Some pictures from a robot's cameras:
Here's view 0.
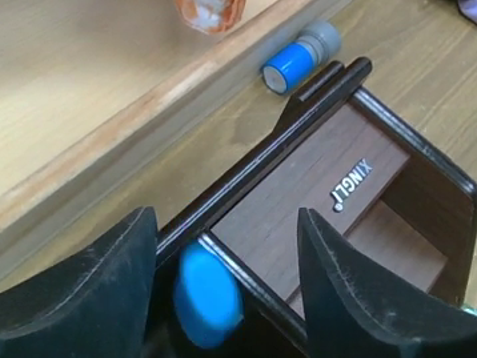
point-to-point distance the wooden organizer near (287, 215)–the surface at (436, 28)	34.5cm.
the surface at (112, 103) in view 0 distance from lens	36.6cm.
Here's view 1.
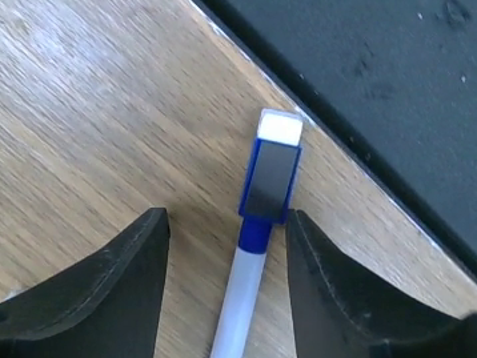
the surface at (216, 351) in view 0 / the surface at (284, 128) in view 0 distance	9.0cm.
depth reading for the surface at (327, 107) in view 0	22.3cm.
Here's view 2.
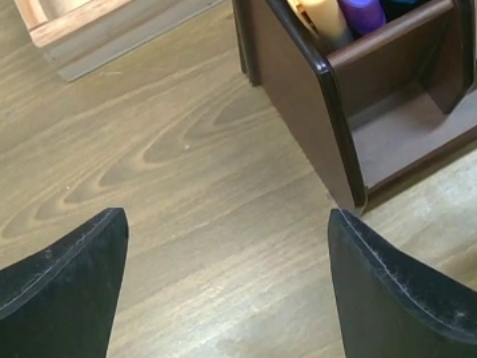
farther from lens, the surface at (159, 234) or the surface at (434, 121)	The surface at (159, 234).
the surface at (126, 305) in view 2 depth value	34.6cm.
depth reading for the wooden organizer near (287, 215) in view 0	20.5cm.
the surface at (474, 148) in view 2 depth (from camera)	34.8cm.
